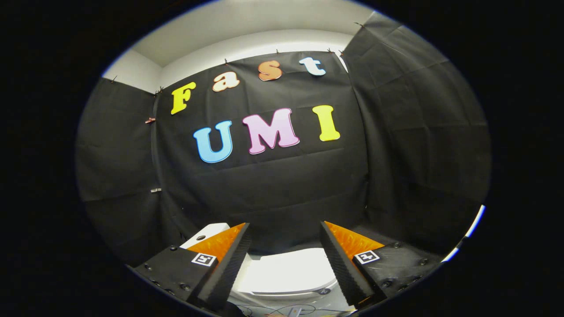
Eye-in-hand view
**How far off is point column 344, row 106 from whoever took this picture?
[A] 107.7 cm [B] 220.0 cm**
[A] 107.7 cm

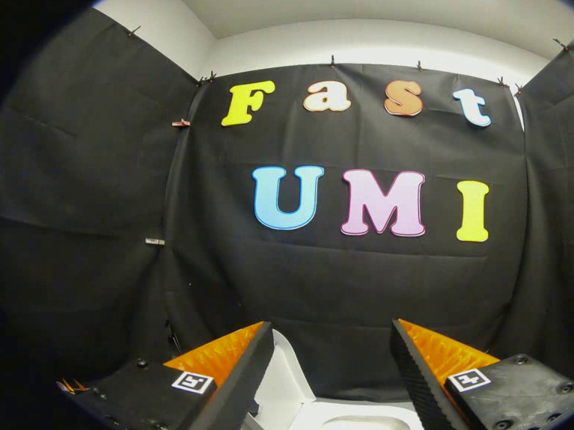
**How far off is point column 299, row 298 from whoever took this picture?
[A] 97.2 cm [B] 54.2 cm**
[A] 97.2 cm

